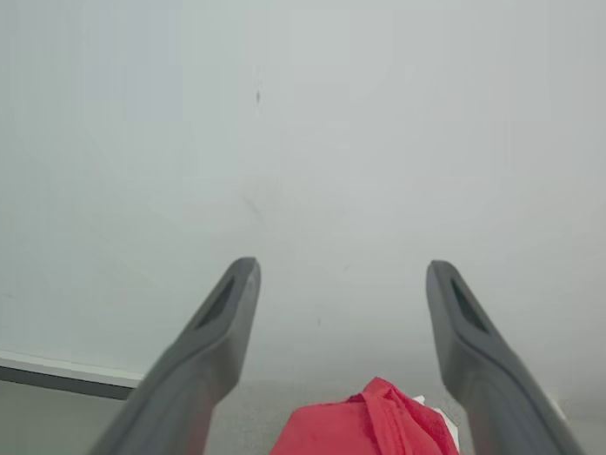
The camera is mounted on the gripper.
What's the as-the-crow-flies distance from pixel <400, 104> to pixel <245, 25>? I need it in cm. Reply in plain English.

The real-world distance between pixel <400, 104> and pixel <245, 25> is approximately 19.9 centimeters.

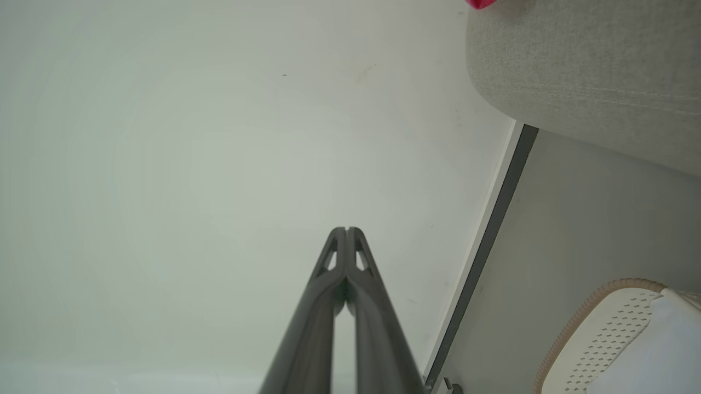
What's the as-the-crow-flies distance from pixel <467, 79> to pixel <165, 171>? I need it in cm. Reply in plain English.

The real-world distance between pixel <467, 79> and pixel <165, 171> is approximately 71.2 centimeters.

